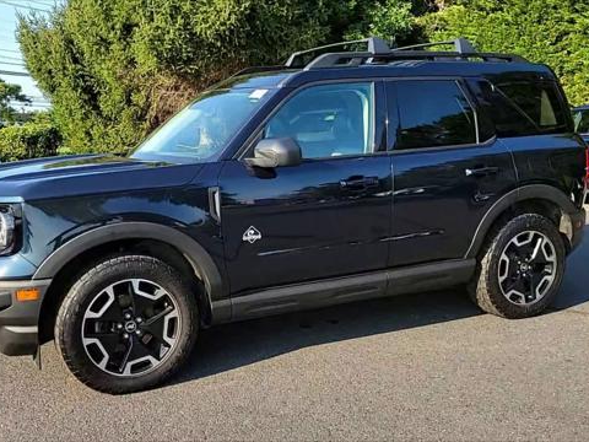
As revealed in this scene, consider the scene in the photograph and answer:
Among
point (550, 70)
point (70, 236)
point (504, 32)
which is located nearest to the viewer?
point (70, 236)

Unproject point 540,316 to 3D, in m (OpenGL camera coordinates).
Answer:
(1.87, -0.73, -5.19)

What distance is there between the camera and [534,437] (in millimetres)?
3315

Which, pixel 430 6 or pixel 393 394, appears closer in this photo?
pixel 393 394

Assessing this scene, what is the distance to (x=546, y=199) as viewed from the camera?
5.17 meters

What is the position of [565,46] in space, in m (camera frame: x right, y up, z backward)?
(5.33, 3.45, -13.43)

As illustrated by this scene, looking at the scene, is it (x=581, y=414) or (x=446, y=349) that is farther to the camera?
(x=446, y=349)

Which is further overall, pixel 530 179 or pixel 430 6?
pixel 430 6

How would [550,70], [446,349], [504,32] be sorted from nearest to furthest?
[446,349], [550,70], [504,32]

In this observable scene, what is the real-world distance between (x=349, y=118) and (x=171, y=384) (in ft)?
6.75

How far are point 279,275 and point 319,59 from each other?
153cm

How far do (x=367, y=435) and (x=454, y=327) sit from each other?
183cm

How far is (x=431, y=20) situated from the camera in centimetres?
1479

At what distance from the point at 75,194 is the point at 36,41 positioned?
43.7ft

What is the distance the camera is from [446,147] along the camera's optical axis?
4717 mm

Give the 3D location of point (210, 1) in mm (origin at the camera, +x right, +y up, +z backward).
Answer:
(-1451, 3778, -11432)

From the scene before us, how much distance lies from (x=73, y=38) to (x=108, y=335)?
1229 centimetres

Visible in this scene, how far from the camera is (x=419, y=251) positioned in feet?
15.1

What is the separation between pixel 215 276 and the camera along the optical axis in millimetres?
3897

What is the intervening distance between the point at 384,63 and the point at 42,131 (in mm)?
15149

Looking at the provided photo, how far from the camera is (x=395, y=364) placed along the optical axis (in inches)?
166

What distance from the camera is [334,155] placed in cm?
432

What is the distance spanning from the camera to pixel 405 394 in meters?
3.77
